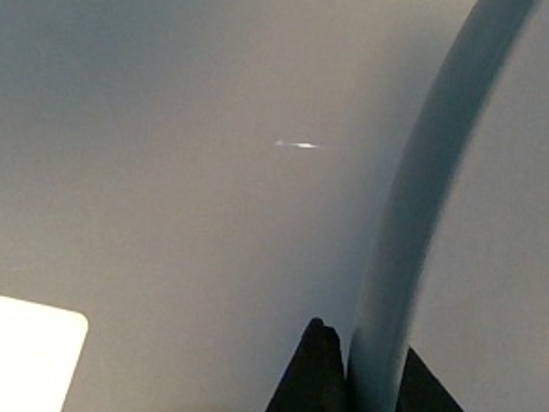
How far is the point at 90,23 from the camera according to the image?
342mm

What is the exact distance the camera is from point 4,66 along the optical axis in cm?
32.4

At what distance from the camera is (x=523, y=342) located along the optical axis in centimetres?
12.9

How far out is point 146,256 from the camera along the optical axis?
362mm

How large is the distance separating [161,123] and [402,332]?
290 millimetres

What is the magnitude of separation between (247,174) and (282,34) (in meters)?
0.076

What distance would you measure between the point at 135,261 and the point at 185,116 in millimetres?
75

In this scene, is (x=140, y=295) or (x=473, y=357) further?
(x=140, y=295)

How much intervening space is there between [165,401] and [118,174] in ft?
0.381

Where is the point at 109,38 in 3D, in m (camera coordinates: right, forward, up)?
(-0.077, 0.347, 0.079)

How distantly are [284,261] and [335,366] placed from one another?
317mm

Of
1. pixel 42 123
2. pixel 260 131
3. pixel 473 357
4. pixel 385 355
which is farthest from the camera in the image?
pixel 260 131

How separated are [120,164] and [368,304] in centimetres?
27.8

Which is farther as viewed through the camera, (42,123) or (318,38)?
(318,38)

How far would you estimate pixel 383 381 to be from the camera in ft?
0.277

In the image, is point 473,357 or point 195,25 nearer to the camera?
point 473,357

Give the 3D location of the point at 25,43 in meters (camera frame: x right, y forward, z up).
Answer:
(-0.110, 0.327, 0.072)

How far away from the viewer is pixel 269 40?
38.8cm

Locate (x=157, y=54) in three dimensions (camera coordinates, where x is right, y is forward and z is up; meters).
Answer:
(-0.056, 0.359, 0.073)

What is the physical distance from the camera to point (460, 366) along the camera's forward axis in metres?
0.123

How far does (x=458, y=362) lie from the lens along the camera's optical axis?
0.123 meters

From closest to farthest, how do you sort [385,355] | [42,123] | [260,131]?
[385,355]
[42,123]
[260,131]

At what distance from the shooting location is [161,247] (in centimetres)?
36.6
